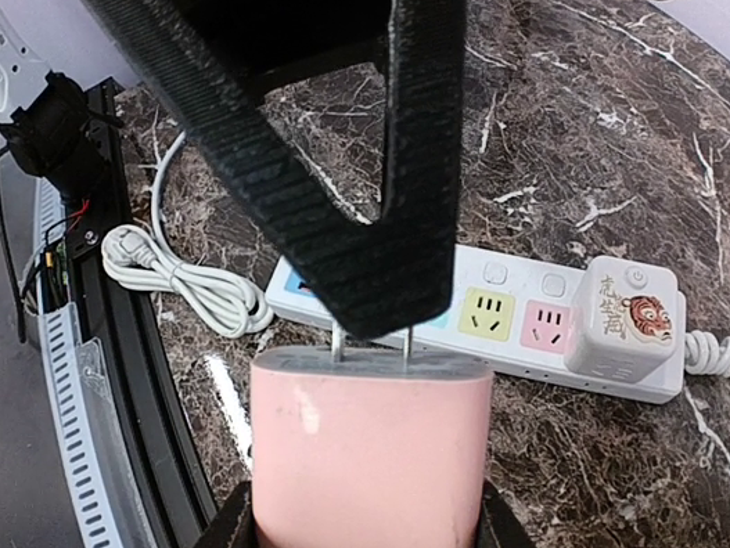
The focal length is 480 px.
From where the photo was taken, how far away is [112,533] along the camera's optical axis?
29.2 centimetres

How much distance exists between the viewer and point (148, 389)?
1.139ft

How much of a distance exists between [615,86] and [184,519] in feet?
1.840

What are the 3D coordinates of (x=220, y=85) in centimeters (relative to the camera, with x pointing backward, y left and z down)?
(-5.6, 1.9, -2.4)

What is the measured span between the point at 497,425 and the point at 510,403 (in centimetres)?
1.8

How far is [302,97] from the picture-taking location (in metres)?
0.479

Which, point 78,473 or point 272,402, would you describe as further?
point 78,473

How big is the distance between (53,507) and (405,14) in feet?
1.413

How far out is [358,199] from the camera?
403 mm

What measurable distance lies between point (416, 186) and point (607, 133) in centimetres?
42.5

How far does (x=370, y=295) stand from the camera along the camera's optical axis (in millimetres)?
62

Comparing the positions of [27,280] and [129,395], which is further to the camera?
[27,280]

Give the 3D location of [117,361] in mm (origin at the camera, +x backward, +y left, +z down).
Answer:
(-362, 210, 75)

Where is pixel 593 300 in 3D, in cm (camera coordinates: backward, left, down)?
(-23.8, -12.5, 1.5)

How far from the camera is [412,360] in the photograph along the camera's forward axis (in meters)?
0.083

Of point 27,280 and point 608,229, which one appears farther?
point 27,280

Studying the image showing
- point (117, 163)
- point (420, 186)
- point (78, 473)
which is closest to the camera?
point (420, 186)

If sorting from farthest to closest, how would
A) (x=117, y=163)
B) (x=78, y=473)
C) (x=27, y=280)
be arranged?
1. (x=117, y=163)
2. (x=27, y=280)
3. (x=78, y=473)

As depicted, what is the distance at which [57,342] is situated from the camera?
37.8cm

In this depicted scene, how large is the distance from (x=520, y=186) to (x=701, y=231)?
6.69 inches

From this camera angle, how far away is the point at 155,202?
43.0cm

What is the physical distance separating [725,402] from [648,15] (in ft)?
1.620

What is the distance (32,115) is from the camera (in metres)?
0.333
